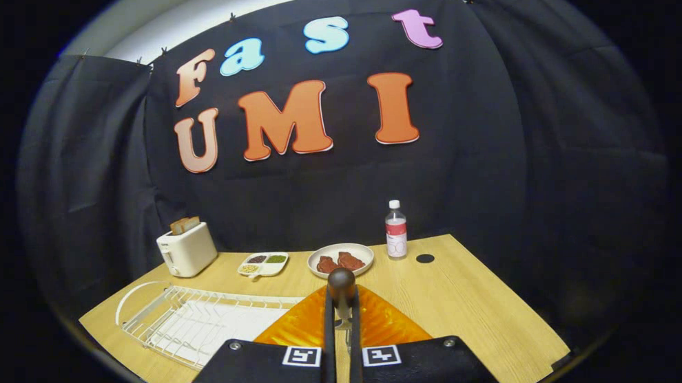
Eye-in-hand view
Checking: how far is the spoon located at (x=342, y=287) from my camera right now?
A. 69 mm
B. 110 mm
C. 175 mm
Answer: B.
Is the distance from the camera to the white dish rack located at (x=195, y=316) greater than the distance to point (x=286, y=349)?
A. Yes
B. No
Answer: A.
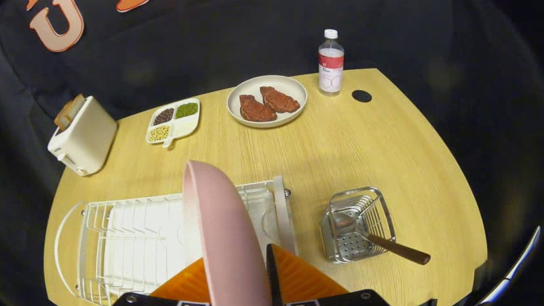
Checking: how far is the white divided dish located at (x=172, y=121) from my camera right now?
A. 500 mm
B. 325 mm
Answer: A.
Is the distance from the camera to the white dish rack located at (x=129, y=243) greater than the distance to the pale round plate located at (x=267, y=101)?
A. Yes
B. No
Answer: B.
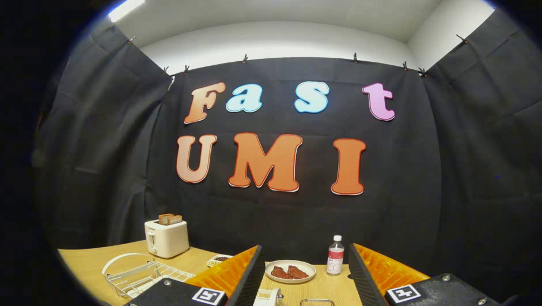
Checking: how far is the small bottle located at (x=335, y=256) from my camera right now?
A. 1234 mm
B. 811 mm
C. 1878 mm
D. 533 mm
Answer: D.
Is the distance from the camera to point (x=166, y=109) greater than the distance to point (x=289, y=141)?
A. No
B. Yes
Answer: B.
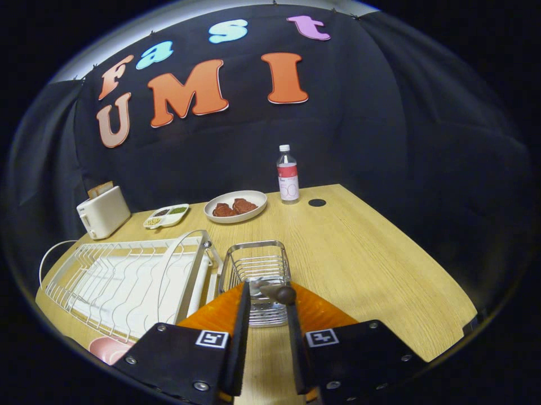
Checking: how far is the small divided tray located at (x=167, y=215) from my camera right now?
A. 531 mm
B. 293 mm
Answer: A.
Is the distance from the camera to point (x=272, y=183) greater than the distance to the white dish rack located at (x=125, y=282)?
A. No
B. Yes
Answer: B.
